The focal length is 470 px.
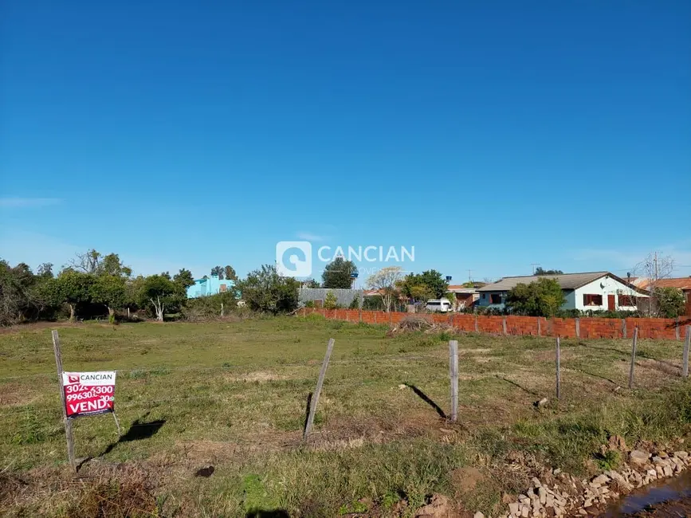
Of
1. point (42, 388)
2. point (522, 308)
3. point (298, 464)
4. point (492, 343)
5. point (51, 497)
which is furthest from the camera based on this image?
point (522, 308)

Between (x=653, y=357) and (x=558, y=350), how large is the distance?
27.8 ft

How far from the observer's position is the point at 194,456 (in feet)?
22.6

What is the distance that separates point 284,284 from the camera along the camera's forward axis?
5375 centimetres

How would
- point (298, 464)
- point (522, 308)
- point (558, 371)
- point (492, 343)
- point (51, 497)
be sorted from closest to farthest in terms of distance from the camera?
point (51, 497)
point (298, 464)
point (558, 371)
point (492, 343)
point (522, 308)

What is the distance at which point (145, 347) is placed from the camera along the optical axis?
2506cm

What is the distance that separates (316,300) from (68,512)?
184 feet

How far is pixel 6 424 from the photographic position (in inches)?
348

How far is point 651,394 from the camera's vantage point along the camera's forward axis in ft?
36.5

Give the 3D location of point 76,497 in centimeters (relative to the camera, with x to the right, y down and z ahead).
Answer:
(-287, 254, 505)

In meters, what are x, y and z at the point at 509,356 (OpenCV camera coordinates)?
(6.35, 3.77, 18.33)

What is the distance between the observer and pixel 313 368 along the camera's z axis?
1570cm

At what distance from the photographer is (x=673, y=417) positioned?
8.88 metres

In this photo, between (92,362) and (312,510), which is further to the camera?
(92,362)

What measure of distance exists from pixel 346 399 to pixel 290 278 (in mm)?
45004

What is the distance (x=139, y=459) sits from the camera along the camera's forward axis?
258 inches

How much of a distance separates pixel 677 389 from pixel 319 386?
9.26m

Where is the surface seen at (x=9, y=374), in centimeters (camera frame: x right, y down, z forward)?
(-1137, 389, 1603)

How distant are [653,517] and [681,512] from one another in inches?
17.3

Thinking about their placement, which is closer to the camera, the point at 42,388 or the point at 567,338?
the point at 42,388

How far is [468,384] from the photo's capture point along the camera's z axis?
1233cm

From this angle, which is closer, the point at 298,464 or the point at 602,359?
the point at 298,464

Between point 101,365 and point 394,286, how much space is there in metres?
55.1
